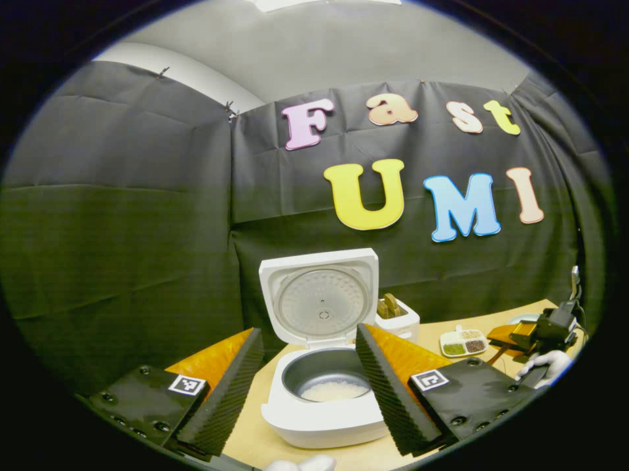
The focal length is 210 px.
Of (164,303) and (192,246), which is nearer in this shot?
(164,303)

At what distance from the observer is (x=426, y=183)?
0.810m

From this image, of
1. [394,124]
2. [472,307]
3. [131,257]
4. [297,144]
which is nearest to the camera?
[131,257]

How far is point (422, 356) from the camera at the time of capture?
0.285 ft

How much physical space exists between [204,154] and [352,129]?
778 millimetres

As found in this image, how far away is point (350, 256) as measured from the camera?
1.406 ft

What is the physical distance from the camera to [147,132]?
1.943ft

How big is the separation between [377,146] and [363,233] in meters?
0.473

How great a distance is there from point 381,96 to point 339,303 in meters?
1.164

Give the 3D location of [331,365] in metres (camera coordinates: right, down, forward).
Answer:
(0.050, 0.390, 0.454)

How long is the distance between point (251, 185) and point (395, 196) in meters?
0.711

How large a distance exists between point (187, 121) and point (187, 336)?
47.05 inches

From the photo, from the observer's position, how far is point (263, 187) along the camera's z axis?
1.016 meters

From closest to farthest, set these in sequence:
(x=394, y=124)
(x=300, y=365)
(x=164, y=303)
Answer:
(x=300, y=365) < (x=164, y=303) < (x=394, y=124)

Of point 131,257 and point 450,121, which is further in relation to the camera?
point 450,121

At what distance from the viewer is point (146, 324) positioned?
52.0 cm

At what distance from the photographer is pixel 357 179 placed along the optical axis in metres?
0.895

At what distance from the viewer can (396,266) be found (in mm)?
847

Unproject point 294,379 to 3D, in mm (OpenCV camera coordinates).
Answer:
(-43, 386, 384)

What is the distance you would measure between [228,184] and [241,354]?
1126 millimetres

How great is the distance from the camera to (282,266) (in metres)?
0.416

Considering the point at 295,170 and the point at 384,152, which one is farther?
the point at 295,170

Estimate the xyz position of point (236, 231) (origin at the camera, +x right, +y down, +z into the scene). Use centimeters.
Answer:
(-40.4, -2.2, 102.8)
